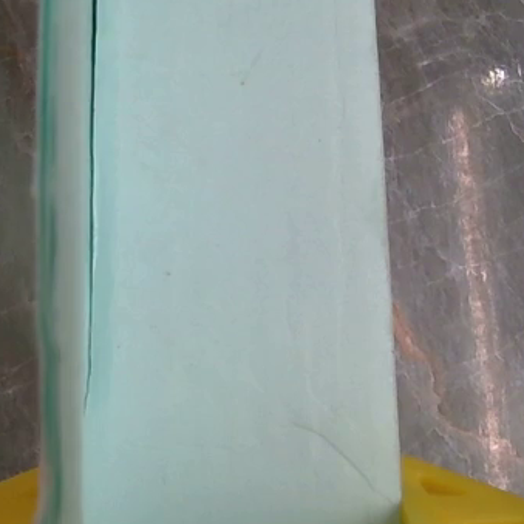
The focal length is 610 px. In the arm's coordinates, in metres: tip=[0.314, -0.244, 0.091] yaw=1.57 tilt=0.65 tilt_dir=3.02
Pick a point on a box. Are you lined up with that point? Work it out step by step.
Box: at (221, 279)
Spot straight below the gripper: (238, 489)
Error right in the image ≈ -0.004 m
Error up in the image ≈ 0.029 m
Image right, in the arm's axes = (cos(yaw), sin(yaw)) = (cos(1.57), sin(1.57)) = (0.001, 1.000)
Image up, in the arm's axes = (-sin(yaw), cos(yaw)) = (-1.000, 0.001)
Move = error right * image right + error up * image up = -0.004 * (0.001, 1.000) + 0.029 * (-1.000, 0.001) = (-0.029, -0.004) m
Target = tip + move = (0.314, -0.244) + (-0.029, -0.004) = (0.285, -0.248) m
Length of the move = sqrt((-0.029)^2 + (-0.004)^2) = 0.029 m
Lined up (within 0.02 m)? 0.029 >= 0.02, so no
